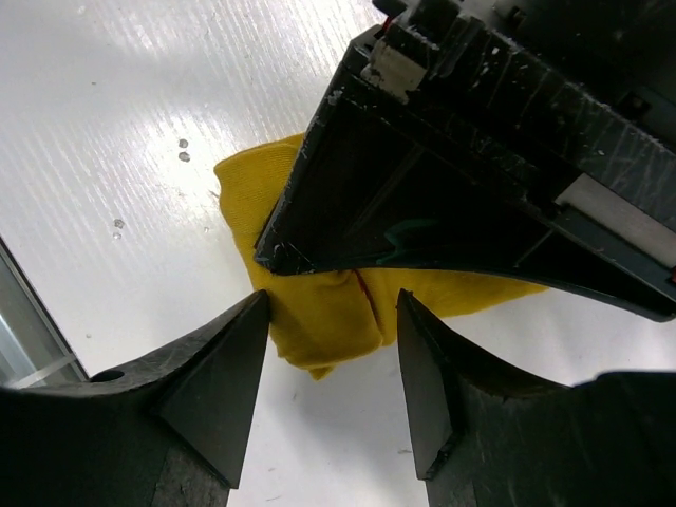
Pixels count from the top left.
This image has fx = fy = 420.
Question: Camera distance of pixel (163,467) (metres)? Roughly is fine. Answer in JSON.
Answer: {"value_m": 0.07}

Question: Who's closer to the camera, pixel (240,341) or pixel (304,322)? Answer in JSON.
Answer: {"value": "pixel (240,341)"}

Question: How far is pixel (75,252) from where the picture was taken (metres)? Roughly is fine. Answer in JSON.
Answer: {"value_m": 0.17}

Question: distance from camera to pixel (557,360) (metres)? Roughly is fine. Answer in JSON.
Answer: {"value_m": 0.19}

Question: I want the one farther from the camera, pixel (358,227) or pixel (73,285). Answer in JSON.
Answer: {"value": "pixel (73,285)"}

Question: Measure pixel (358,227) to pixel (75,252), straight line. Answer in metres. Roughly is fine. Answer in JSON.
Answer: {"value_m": 0.13}

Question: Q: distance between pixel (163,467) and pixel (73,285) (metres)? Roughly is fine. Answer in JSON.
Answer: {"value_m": 0.14}

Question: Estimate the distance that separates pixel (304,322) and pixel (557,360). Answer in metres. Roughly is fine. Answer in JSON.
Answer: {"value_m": 0.12}

